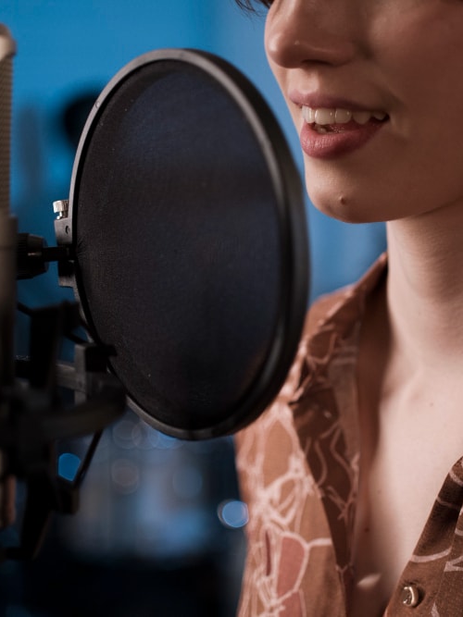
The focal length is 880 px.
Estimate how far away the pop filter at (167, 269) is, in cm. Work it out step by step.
Edge pixels: (127, 65), (252, 421)
True size ≈ 22.0 cm
Size in the image = √((252 − 127)² + (421 − 65)²) = 377 px
Distance from the camera = focal length × true size / size in the image = 880 × 22.0 / 377 = 51.4 cm
